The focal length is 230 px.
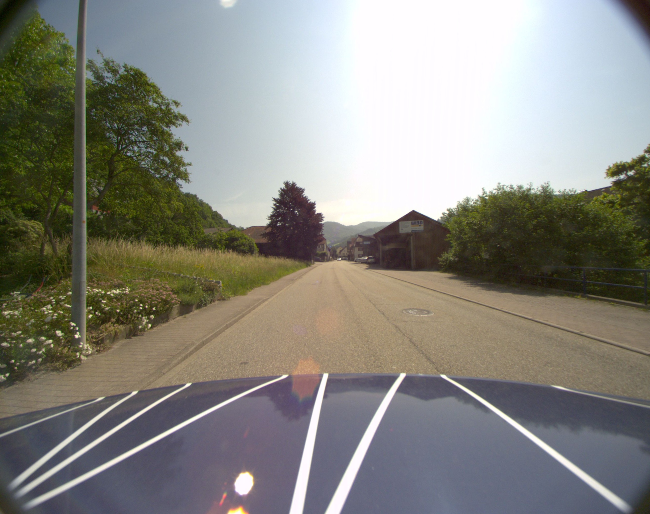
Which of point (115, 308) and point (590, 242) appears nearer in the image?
point (115, 308)

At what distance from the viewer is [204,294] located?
22.8 ft

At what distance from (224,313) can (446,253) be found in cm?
2924

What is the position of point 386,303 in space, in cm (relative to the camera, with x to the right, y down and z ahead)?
(213, 154, 805)

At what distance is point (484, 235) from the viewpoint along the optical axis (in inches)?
556

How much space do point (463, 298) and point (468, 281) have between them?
7.20 m

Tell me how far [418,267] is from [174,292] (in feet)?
94.5

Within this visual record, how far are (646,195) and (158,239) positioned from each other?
39.7 meters

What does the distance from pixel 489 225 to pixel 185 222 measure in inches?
1059

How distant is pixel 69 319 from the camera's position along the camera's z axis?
3.35 m

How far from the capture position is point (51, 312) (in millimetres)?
4133

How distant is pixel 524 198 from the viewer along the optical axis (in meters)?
12.7

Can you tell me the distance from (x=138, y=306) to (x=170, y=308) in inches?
25.5

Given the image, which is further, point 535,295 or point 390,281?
point 390,281

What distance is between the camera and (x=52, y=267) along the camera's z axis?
7025 millimetres

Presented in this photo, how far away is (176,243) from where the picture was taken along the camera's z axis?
67.5 ft

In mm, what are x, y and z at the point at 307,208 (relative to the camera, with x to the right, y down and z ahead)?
(-3097, -8543, 38198)

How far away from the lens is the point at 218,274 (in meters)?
10.6

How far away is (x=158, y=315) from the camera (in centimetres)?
488

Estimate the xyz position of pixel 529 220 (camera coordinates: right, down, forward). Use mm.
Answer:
(11189, -2153, 12574)

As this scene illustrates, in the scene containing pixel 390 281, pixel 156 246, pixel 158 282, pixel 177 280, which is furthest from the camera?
pixel 156 246

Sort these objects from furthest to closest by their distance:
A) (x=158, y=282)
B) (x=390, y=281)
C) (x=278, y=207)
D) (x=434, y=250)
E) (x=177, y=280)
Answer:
(x=278, y=207) > (x=434, y=250) > (x=390, y=281) > (x=177, y=280) > (x=158, y=282)
